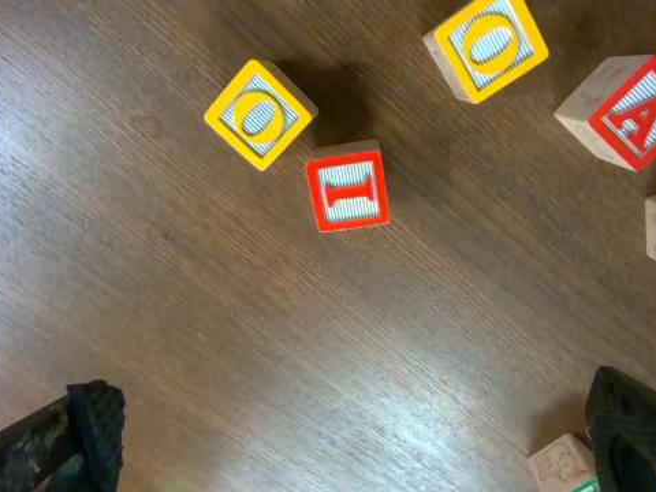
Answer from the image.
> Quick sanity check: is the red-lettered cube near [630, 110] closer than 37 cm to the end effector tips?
yes
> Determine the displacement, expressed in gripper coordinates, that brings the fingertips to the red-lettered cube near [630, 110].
right 10.5 cm, then up 4.7 cm, then forward 9.3 cm
